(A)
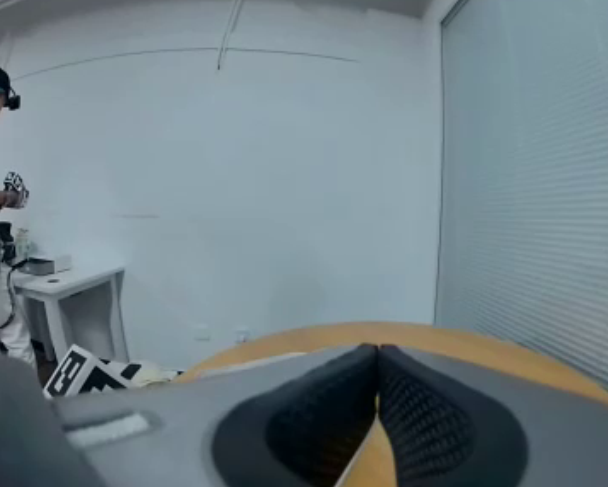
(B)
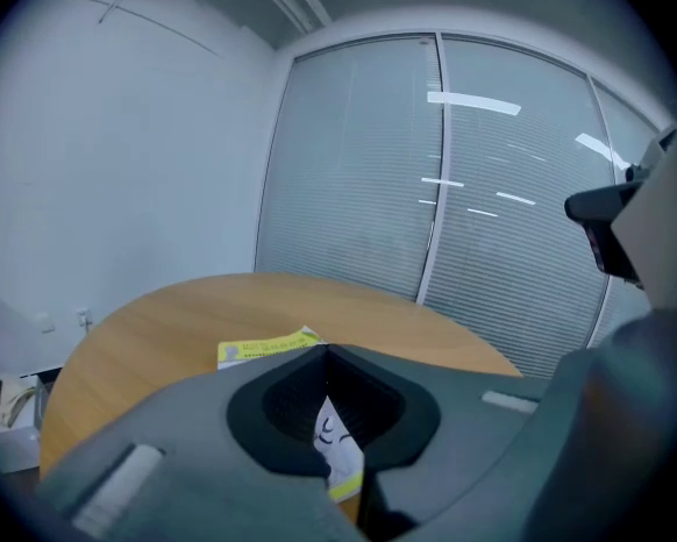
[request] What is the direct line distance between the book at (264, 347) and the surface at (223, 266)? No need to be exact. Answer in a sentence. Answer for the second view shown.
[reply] The book at (264, 347) and the surface at (223, 266) are 1.2 m apart.
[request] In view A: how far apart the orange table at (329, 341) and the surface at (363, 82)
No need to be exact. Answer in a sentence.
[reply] From the orange table at (329, 341) to the surface at (363, 82) it is 1.5 m.
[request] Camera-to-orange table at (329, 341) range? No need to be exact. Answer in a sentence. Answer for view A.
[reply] The scene depth at the orange table at (329, 341) is 0.8 m.
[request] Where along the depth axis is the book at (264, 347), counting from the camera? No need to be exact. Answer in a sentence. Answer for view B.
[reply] The camera is separated from the book at (264, 347) by 0.3 m.
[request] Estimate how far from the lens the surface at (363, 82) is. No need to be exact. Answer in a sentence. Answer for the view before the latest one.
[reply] Measured from the camera, the surface at (363, 82) is 1.4 m away.
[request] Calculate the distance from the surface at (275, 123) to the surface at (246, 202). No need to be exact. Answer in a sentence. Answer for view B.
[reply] distance from the surface at (275, 123) to the surface at (246, 202) is roughly 0.6 m
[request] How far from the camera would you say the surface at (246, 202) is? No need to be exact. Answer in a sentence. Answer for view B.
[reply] Looking through the camera, the surface at (246, 202) is about 1.1 m away.
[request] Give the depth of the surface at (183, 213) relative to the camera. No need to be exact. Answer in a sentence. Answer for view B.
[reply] The depth of the surface at (183, 213) is 0.8 m.
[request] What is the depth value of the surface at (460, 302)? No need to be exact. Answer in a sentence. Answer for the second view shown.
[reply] The range from the camera to the surface at (460, 302) is 0.7 m.
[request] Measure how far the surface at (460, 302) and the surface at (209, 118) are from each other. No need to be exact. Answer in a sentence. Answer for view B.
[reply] The distance from the surface at (460, 302) to the surface at (209, 118) is 1.8 m.
